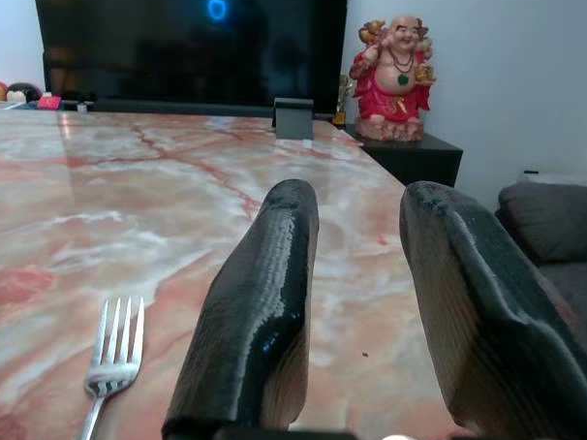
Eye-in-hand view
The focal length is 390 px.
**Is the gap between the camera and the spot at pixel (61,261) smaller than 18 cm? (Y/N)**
N

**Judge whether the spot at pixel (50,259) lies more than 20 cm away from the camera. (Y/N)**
Y

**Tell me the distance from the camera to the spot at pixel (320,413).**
Approx. 17.0 cm

